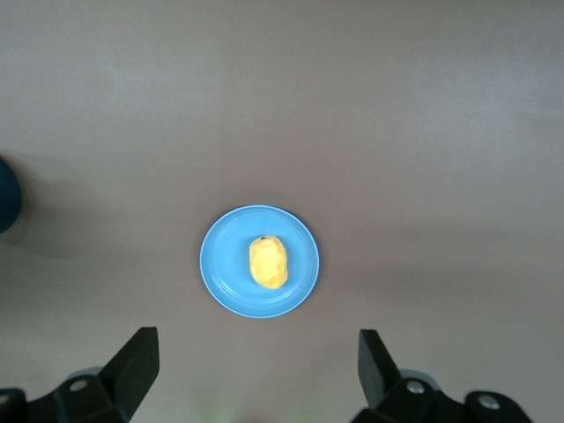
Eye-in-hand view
Could you tell me how long the potato near column 267, row 262 is in the real world? 3.4 inches
I'm about to grab the potato near column 267, row 262. How wide is it? 2.3 inches
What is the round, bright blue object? A plate
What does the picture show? A yellow, potato-like object sits on a blue plate on a plain greyish surface, with two black gripper fingers at the bottom and a dark blue object partly visible at the left edge.
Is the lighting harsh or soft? The lighting is soft and fairly dim, with faint shadows on the surface.
